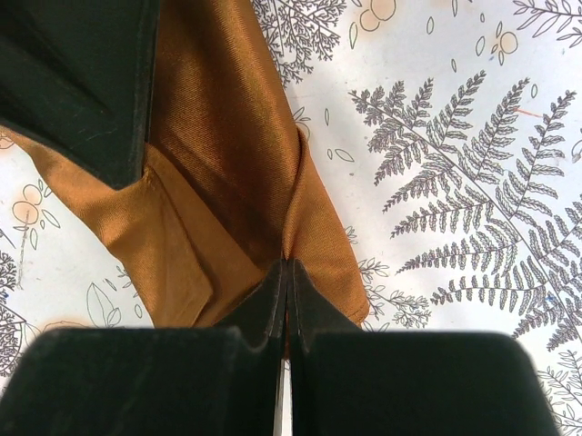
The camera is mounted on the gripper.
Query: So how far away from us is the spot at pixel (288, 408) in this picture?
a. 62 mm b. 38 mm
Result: a
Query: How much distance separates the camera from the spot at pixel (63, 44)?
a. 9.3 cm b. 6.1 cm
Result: a
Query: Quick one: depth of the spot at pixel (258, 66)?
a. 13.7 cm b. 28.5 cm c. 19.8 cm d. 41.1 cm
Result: a
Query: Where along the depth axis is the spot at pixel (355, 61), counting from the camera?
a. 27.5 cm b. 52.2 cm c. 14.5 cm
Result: c
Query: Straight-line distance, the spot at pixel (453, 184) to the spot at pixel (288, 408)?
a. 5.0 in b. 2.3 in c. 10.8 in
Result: a
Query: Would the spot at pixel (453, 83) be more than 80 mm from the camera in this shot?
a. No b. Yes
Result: b
